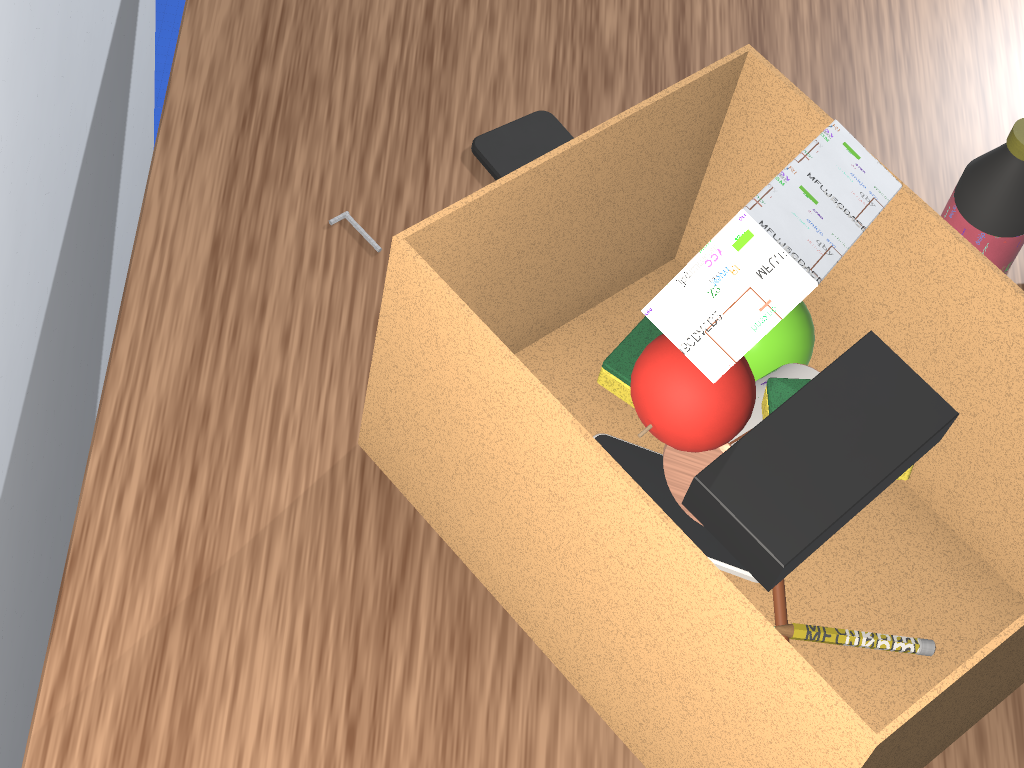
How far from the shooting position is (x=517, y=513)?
3.894ft

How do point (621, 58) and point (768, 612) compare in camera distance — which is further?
point (621, 58)

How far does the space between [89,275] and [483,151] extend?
14.40 inches

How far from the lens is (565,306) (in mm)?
1381

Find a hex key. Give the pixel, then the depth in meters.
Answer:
(357, 228), 1.425 meters

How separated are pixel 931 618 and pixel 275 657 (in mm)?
437

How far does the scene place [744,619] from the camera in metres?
1.041

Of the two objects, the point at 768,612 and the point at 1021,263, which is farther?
the point at 1021,263

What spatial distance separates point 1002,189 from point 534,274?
0.332m

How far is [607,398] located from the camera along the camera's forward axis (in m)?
1.371

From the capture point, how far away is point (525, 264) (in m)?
1.285

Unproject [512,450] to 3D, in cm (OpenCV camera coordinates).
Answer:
(0.0, 3.9, 115.4)

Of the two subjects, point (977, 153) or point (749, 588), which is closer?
point (749, 588)

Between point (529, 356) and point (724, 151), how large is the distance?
0.648 ft

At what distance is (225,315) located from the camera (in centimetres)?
136.5

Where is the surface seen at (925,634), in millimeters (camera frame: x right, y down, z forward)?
(275, 167, 1300)

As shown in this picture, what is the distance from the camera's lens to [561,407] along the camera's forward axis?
1.091 meters

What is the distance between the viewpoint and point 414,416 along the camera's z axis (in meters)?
1.234
